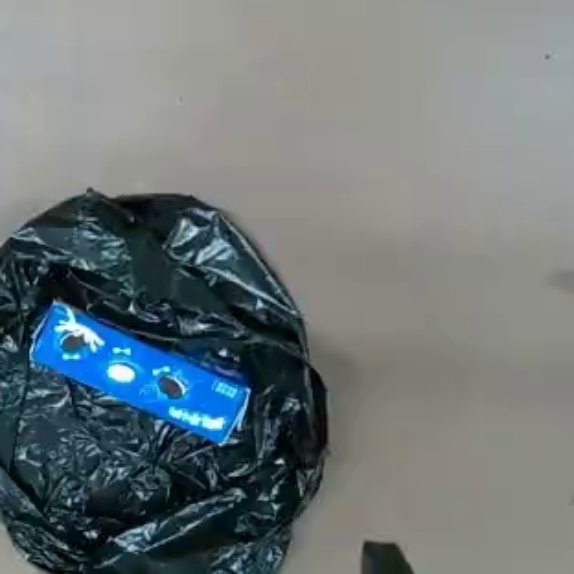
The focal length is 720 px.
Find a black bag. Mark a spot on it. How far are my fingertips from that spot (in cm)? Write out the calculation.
Where the fingertips would meet: pixel (154, 552), depth: about 15.6 cm
Black bag: pixel (155, 521), depth: about 65.5 cm
Forward = object depth - fingertip depth = 65.5 - 15.6 = 49.9 cm
Right of the fingertips: about -2.6 cm
Down from the fingertips: about 13.3 cm
Straight-line distance = sqrt(forward^2 + right^2 + down^2) = sqrt(49.9^2 + (-2.6)^2 + 13.3^2) = 51.7 cm
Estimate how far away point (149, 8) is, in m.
0.571
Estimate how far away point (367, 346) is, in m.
0.637
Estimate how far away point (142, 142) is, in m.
0.596
